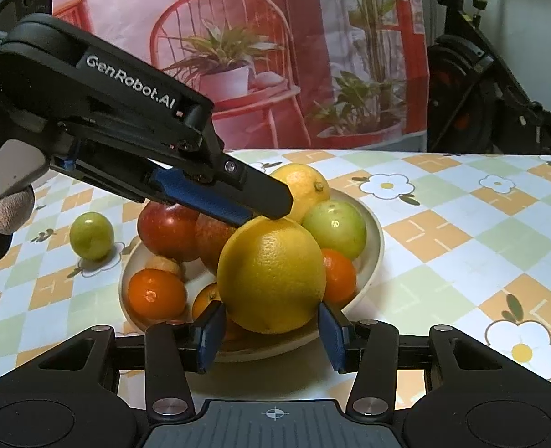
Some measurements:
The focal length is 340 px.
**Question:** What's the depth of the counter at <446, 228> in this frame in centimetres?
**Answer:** Around 25.7 centimeters

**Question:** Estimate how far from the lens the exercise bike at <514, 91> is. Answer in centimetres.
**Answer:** Around 67.8 centimeters

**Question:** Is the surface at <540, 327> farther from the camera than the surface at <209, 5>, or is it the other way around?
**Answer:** The surface at <209, 5>

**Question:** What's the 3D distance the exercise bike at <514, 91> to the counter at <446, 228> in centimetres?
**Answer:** Around 73.2 centimeters

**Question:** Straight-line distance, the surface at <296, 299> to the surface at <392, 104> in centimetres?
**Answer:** Around 110.3 centimeters

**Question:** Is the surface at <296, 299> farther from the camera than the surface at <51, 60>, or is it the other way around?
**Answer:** The surface at <296, 299>

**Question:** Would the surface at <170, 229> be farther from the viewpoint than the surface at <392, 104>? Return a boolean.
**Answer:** False

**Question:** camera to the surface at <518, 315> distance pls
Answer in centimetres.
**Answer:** Around 16.9 centimeters

